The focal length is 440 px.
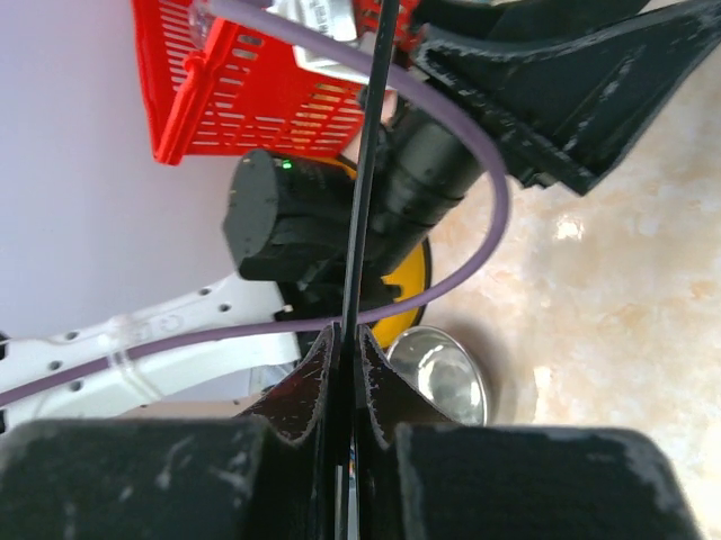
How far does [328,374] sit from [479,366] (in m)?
0.37

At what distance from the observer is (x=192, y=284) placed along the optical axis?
0.73 m

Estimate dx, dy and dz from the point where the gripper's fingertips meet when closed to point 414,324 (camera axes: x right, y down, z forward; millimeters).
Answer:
(65, 38, 361)

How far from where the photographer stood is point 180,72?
564 mm

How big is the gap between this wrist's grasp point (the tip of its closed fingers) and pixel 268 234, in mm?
84

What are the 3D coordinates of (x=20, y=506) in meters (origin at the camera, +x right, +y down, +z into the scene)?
(-0.024, 0.016, 0.031)

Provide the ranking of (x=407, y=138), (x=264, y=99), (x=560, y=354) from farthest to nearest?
(x=264, y=99) → (x=560, y=354) → (x=407, y=138)

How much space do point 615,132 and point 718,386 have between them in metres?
0.21

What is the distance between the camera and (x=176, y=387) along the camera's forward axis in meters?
0.29

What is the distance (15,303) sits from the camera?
1.911 feet

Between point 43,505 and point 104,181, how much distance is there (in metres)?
0.69

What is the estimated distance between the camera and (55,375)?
0.850ft

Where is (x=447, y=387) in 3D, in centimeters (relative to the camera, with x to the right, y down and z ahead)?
(9.3, 12.1, 47.0)

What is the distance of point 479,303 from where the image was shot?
441 mm

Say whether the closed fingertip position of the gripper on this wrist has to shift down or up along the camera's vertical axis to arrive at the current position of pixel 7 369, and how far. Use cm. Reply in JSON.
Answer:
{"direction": "down", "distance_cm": 3.6}

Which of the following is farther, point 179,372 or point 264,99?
point 264,99

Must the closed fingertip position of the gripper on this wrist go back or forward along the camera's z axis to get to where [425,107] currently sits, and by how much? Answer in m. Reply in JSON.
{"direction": "forward", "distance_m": 0.032}

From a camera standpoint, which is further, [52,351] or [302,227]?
[52,351]

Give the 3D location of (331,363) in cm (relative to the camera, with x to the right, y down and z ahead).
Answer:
(-0.7, 2.2, 10.7)

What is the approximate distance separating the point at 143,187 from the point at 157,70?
0.582 ft

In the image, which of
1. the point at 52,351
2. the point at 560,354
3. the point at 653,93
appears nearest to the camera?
the point at 653,93

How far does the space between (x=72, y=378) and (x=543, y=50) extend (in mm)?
297

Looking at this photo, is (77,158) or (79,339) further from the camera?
(77,158)

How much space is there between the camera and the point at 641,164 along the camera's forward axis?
0.32 metres

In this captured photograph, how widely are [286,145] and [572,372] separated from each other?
407 millimetres

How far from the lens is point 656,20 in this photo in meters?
0.17

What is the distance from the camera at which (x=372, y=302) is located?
287 millimetres
